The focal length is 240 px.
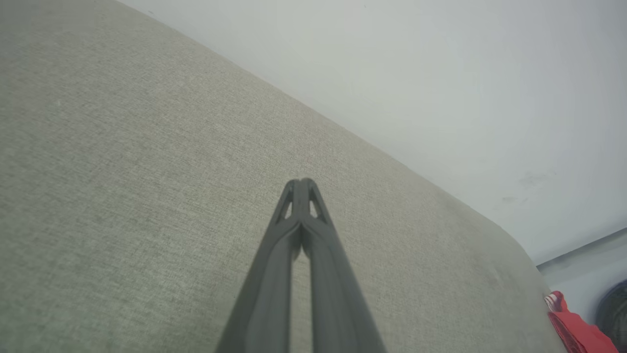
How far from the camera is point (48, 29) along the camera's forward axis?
23.1 cm

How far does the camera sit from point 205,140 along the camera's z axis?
9.27 inches

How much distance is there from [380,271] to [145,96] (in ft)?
0.962

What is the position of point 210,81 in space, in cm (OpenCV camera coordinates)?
(-13.4, -11.4, 31.8)

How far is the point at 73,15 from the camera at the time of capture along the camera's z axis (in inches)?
10.54

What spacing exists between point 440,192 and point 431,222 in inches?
5.55

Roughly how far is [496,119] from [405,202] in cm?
45.5

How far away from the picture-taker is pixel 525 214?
2.656ft

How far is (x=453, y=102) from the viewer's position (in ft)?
1.959

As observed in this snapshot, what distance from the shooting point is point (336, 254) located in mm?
69

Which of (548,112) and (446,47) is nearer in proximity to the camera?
(446,47)

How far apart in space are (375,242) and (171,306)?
0.657 ft

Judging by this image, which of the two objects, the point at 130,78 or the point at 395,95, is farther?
the point at 395,95

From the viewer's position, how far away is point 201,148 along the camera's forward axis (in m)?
0.226

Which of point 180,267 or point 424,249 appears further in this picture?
point 424,249

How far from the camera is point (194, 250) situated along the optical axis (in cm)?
16.4

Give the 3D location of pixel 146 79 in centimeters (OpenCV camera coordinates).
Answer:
(-17.6, -9.4, 25.2)

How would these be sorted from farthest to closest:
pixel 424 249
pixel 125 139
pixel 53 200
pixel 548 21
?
pixel 548 21 → pixel 424 249 → pixel 125 139 → pixel 53 200

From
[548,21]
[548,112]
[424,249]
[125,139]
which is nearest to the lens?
[125,139]

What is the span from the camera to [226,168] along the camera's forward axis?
8.87 inches

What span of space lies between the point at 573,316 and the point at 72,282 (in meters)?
0.663

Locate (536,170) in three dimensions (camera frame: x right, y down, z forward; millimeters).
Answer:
(674, 9, 700)

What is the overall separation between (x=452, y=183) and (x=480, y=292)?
0.501 metres
